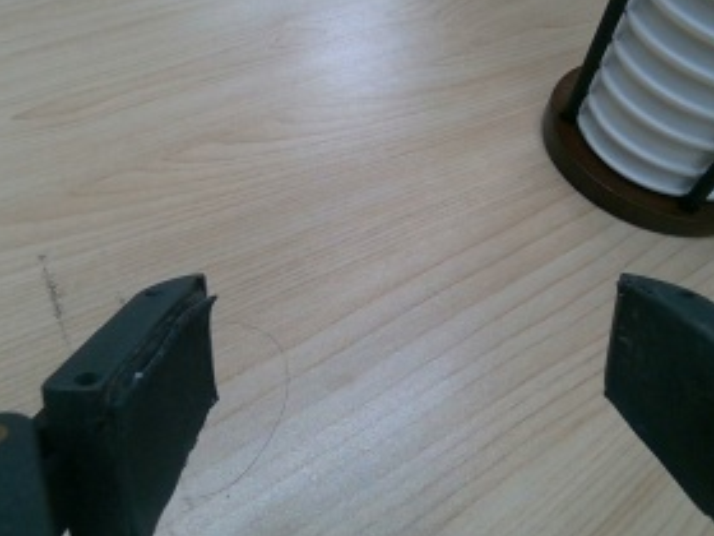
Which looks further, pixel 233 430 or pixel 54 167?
pixel 54 167

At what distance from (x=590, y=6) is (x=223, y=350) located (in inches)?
11.71

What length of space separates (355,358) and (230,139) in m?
0.117

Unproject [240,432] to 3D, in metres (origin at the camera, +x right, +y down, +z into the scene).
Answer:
(-0.036, 0.052, 0.172)

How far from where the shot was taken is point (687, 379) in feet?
0.262

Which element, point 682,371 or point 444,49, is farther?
point 444,49

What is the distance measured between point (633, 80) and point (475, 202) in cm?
7.5

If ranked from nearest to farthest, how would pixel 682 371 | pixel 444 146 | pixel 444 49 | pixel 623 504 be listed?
pixel 682 371 → pixel 623 504 → pixel 444 146 → pixel 444 49

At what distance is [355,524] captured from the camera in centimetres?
16.0

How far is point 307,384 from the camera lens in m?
0.183

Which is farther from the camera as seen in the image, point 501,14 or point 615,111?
point 501,14

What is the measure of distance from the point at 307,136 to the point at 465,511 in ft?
0.543

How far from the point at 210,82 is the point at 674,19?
19.3 cm

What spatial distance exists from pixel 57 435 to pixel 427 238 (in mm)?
172

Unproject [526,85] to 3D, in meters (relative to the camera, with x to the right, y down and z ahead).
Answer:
(0.086, -0.093, 0.283)

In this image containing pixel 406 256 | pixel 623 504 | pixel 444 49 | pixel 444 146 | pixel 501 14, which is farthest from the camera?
pixel 501 14

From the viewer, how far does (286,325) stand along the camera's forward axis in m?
0.195

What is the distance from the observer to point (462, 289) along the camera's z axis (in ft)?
0.686

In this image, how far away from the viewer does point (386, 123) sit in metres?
0.258

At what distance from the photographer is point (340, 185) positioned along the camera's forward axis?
0.234 metres

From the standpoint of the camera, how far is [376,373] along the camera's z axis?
187 mm

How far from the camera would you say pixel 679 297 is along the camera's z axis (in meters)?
0.087

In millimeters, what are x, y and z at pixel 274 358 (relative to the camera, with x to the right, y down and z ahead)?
(-28, 31, 187)
